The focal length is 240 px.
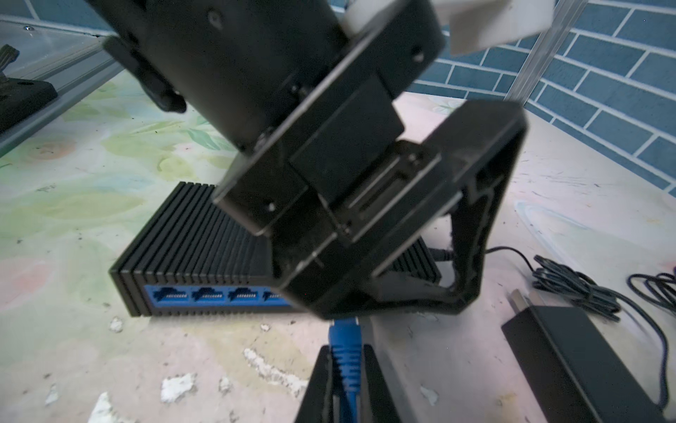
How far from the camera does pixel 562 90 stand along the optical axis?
48.5 centimetres

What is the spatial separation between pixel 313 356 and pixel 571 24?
0.71 meters

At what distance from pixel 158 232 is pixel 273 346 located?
74 millimetres

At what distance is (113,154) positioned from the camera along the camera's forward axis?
0.618 feet

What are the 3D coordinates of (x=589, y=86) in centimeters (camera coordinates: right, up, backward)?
(45.7, 23.6, -44.1)

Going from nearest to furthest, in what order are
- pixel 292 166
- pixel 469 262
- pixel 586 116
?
pixel 292 166 → pixel 469 262 → pixel 586 116

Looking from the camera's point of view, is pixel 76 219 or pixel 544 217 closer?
pixel 76 219

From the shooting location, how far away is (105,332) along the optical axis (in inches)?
4.18

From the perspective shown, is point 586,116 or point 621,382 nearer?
point 621,382

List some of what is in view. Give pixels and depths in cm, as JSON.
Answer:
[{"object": "blue plug", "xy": [343, 340], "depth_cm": 9.1}, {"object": "counter", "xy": [73, 348], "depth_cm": 10.0}, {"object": "switch", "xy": [190, 234], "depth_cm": 11.4}]

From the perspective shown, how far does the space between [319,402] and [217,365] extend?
0.214 feet

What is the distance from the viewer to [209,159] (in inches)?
8.06

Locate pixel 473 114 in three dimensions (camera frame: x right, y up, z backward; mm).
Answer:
(33, 25, -60)

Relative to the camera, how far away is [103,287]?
0.12 metres

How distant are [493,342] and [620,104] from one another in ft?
1.74

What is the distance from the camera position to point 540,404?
11.5cm

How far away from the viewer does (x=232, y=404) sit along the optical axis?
96 millimetres

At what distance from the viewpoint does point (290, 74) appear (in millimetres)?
66
